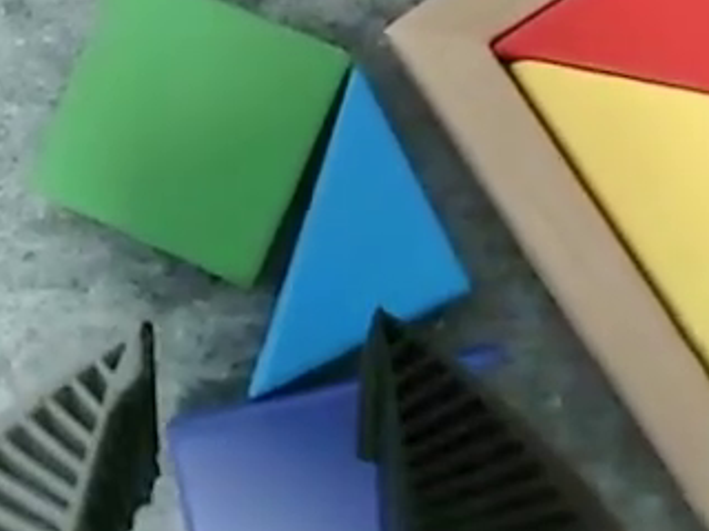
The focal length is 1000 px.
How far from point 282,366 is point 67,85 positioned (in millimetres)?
54

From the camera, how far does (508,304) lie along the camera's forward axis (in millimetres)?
148

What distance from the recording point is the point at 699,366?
0.140 metres

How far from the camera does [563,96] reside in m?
0.138

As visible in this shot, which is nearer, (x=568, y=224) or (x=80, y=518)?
(x=80, y=518)

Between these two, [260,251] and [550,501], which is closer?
[550,501]

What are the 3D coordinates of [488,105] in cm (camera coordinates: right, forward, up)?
(1.8, 13.8, 2.2)

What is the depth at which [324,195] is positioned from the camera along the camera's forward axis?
139 millimetres

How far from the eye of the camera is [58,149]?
0.138 meters

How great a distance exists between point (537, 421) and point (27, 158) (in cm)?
8.5

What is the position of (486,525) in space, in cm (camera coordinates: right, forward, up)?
(1.2, 9.4, -2.4)

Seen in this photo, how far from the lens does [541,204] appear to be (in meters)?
0.139

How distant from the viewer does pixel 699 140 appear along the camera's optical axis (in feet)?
0.454

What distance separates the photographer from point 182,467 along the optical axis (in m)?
0.139

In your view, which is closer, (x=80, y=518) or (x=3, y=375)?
(x=80, y=518)

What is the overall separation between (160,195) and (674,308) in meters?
0.072

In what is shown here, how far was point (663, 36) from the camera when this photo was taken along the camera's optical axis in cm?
13.8

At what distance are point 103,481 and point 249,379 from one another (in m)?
0.049

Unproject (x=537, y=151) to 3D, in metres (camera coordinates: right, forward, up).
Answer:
(0.025, 0.138, 0.016)

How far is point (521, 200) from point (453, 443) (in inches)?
1.74
